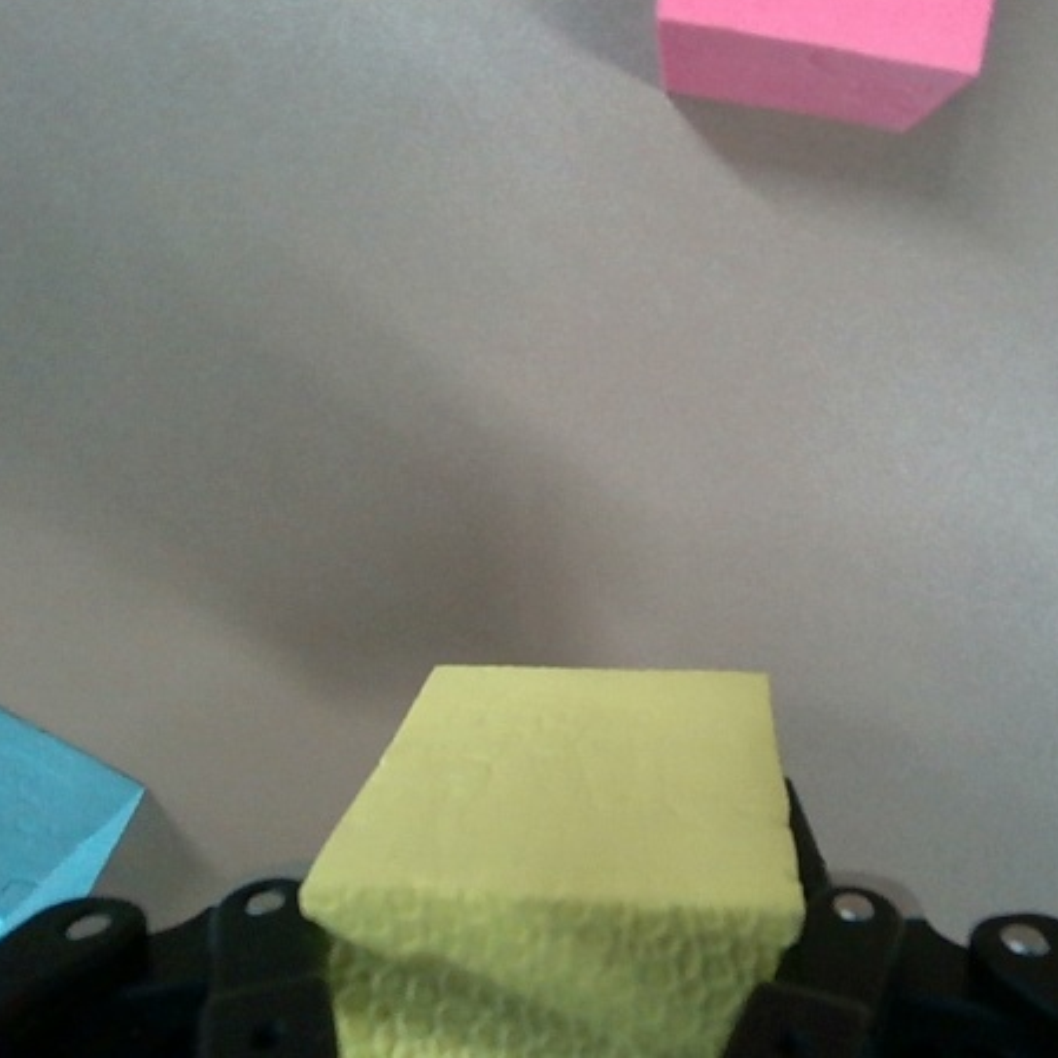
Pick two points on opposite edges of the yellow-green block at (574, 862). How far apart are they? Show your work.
Real size ≈ 6.0 cm
Endpoints: (316, 862), (795, 862)
Size in the image = 795 − 316 = 479 px
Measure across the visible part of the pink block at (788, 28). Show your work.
Real size ≈ 5.9 cm
Endpoints: (658, 28), (988, 28)
Size in the image = 988 − 658 = 330 px
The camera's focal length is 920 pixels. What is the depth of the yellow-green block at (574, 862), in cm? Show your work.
Distance from the camera = focal length × real size ÷ size in the image = 920 × 6.0 ÷ 479 = 11.5 cm
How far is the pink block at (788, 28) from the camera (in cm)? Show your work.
Distance from the camera = focal length × real size ÷ size in the image = 920 × 5.9 ÷ 330 = 16.4 cm
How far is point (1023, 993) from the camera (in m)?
0.097
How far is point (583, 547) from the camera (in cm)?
24.5
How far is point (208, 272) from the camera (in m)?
0.233
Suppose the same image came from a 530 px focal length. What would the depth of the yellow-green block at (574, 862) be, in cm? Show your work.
Distance from the camera = focal length × real size ÷ size in the image = 530 × 6.0 ÷ 479 = 6.6 cm
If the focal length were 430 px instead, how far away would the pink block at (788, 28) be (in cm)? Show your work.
Distance from the camera = focal length × real size ÷ size in the image = 430 × 5.9 ÷ 330 = 7.7 cm
